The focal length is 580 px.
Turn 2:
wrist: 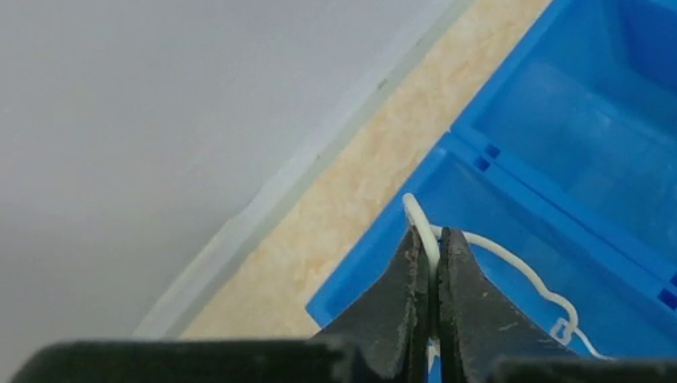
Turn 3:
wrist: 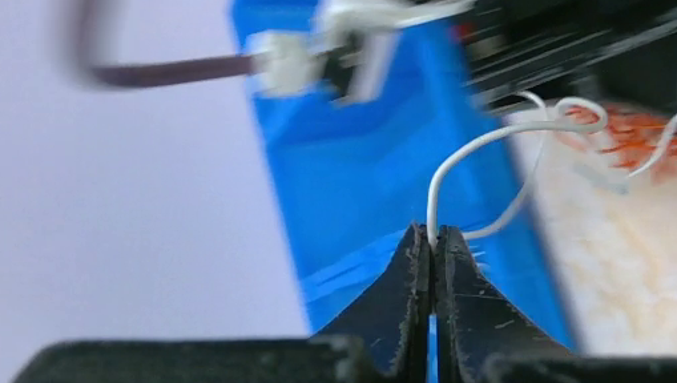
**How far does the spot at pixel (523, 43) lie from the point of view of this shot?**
18.5 centimetres.

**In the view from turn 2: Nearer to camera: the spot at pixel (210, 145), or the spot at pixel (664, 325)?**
The spot at pixel (664, 325).

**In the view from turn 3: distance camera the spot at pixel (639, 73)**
19.0 centimetres.

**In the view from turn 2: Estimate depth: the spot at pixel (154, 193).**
53.0 centimetres.

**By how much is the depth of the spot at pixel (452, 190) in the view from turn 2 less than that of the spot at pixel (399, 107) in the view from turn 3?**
15.0 centimetres.

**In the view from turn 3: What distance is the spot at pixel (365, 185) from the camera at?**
60.3 centimetres.

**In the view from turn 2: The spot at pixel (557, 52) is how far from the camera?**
38.0 centimetres.

